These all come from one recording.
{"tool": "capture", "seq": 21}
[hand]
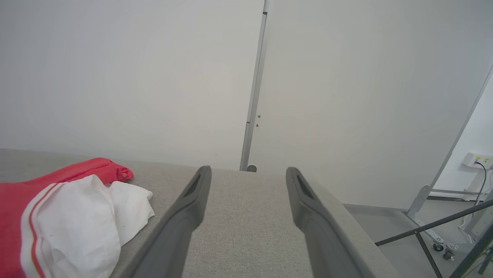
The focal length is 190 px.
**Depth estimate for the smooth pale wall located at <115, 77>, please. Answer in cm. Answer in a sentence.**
The distance from the camera to the smooth pale wall located at <115, 77> is 61.8 cm.

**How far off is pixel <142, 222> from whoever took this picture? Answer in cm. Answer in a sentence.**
The photo places pixel <142, 222> at a depth of 29.7 cm.

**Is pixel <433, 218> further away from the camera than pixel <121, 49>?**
yep

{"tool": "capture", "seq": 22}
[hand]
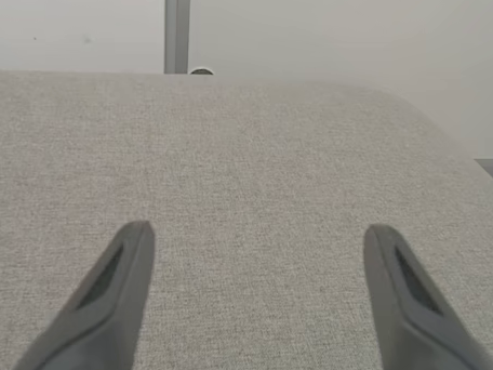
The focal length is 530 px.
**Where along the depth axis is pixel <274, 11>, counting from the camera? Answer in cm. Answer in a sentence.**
Pixel <274, 11> sits 78.0 cm from the camera.

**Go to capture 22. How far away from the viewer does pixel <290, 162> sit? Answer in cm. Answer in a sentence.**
Along the camera's viewing axis, pixel <290, 162> is 38.1 cm out.

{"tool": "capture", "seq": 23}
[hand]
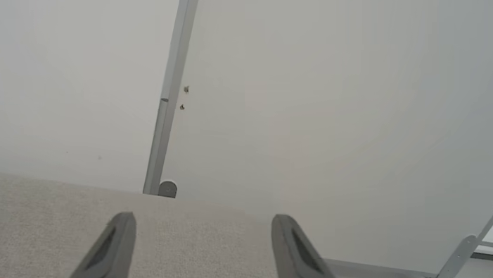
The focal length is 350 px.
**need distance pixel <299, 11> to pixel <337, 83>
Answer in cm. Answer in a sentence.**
The real-world distance between pixel <299, 11> and pixel <337, 83> is approximately 17.6 cm.

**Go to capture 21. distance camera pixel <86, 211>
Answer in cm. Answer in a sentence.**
The camera sees pixel <86, 211> at a depth of 22.3 cm.

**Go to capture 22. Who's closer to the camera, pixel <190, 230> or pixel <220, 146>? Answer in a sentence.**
For pixel <190, 230> versus pixel <220, 146>, closer to the camera is pixel <190, 230>.

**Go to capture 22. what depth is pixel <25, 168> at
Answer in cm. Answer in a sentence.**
Along the camera's viewing axis, pixel <25, 168> is 33.0 cm out.

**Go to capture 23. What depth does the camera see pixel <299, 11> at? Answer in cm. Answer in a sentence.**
Seen from the camera, pixel <299, 11> lies at a depth of 71.5 cm.

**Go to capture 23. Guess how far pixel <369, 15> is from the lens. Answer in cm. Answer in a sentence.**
Pixel <369, 15> sits 74.1 cm from the camera.

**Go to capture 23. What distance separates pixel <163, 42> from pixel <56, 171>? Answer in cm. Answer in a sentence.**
Taking depth into account, pixel <163, 42> and pixel <56, 171> are 33.7 cm apart.

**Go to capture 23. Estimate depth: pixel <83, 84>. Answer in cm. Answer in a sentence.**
In camera coordinates, pixel <83, 84> has a depth of 61.8 cm.

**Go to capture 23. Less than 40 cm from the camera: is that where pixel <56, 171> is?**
nope

